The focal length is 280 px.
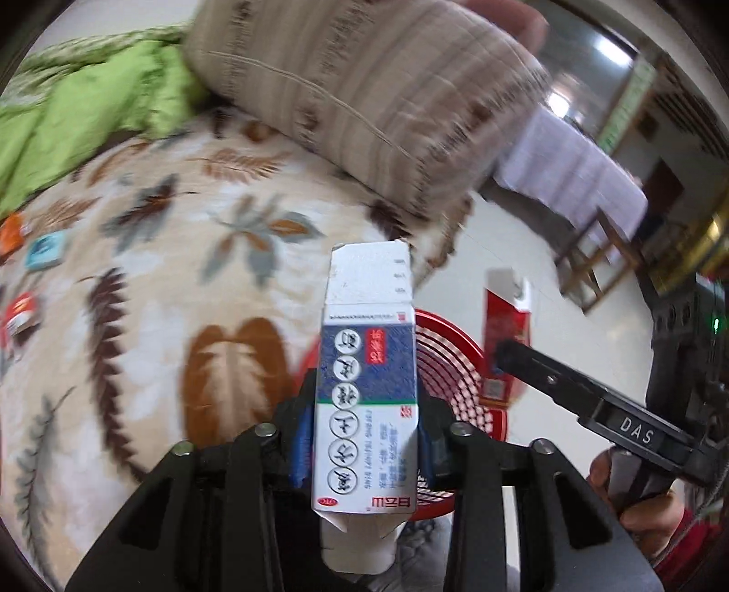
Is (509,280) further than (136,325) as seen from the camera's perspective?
No

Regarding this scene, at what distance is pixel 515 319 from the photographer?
146mm

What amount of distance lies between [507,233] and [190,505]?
1709 mm

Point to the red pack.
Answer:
(506,333)

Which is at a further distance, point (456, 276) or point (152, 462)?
point (456, 276)

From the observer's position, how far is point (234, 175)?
377 mm

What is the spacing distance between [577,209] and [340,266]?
75.26 inches

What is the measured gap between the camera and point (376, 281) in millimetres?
120

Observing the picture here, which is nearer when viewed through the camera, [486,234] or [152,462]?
[152,462]

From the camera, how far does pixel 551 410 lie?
2.591 ft

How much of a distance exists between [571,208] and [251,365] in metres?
1.93

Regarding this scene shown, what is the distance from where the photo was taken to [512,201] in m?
1.79

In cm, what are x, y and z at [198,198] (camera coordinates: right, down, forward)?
(-23.1, -14.7, 32.3)

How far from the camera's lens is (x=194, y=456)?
0.06 meters

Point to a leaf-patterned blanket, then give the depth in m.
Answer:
(182, 273), 0.246 m

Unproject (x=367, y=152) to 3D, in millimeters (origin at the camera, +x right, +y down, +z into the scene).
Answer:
(6, -220, 367)

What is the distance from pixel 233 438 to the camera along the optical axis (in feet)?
0.63

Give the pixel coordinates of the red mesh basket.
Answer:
(447, 364)

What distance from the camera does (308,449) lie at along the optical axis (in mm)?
82

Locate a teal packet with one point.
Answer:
(46,248)

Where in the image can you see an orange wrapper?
[11,232]

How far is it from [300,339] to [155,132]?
0.56 metres

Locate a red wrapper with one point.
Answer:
(20,313)
